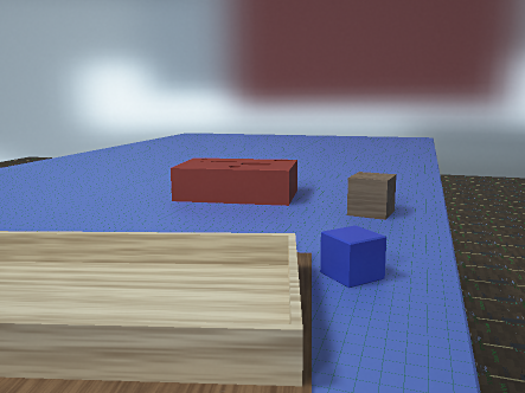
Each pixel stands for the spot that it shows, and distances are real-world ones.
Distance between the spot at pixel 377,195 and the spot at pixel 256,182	16 centimeters
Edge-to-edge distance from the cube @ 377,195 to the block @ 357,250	16 centimeters
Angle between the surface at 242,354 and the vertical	0 degrees
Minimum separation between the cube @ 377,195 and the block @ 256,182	8 centimeters
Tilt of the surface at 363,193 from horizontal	90 degrees
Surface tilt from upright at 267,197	0 degrees
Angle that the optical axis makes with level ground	13 degrees
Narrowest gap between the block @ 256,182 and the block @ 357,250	23 centimeters
